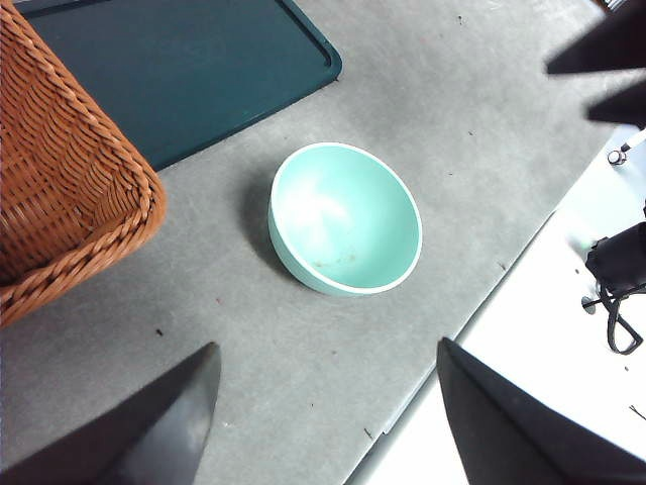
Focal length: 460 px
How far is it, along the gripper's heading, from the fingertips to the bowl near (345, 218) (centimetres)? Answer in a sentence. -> Along the tool axis, the bowl near (345, 218) sits beyond the tool tip by 27.2 centimetres.
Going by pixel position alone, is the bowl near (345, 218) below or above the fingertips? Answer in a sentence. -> The bowl near (345, 218) appears above the fingertips in the picture.
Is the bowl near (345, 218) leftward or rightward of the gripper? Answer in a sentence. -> Aligning the TCP with the bowl near (345, 218) requires a shift to the right.
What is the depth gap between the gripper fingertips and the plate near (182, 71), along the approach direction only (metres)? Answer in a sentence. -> The remaining forward travel before the fingers are even with the plate near (182, 71) is 0.306 metres.
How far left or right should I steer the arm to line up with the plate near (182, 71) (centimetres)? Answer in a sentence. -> Seen from the wrist camera, the plate near (182, 71) is offset from the fingertips by 12.5 centimetres left.
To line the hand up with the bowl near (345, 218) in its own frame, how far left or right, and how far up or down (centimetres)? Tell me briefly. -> It's 1.2 centimetres right and 4.7 centimetres down.
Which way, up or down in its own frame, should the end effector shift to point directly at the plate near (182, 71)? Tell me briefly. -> Move up.
